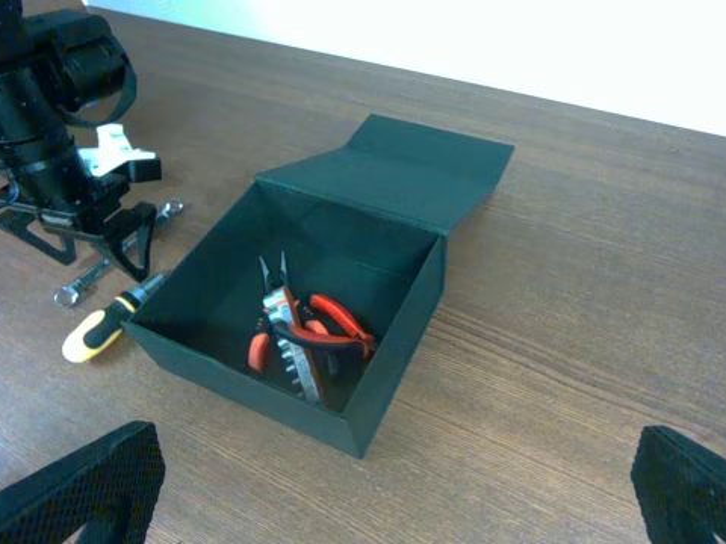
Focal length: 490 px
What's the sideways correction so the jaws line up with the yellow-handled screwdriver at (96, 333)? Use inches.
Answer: 10.7 inches left.
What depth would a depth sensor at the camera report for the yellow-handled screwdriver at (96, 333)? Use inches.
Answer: 17.2 inches.
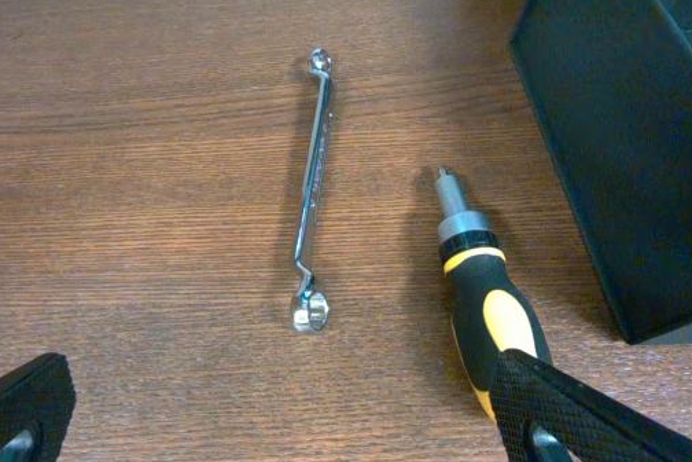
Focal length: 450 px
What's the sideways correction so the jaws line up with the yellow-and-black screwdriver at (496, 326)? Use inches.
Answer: 3.0 inches right.
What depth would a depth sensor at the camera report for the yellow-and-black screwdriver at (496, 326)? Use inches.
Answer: 6.2 inches.
